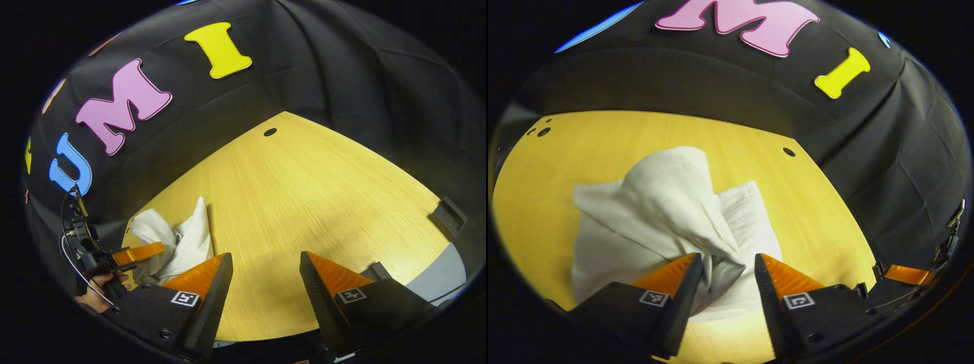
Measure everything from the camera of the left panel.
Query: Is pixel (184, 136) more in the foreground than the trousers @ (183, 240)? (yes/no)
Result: No
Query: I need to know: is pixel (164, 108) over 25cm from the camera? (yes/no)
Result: Yes
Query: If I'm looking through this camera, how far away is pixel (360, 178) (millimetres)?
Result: 258mm
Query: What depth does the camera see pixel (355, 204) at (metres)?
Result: 0.231m
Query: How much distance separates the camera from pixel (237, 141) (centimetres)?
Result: 71.5cm
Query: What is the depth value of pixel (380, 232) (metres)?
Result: 0.170m
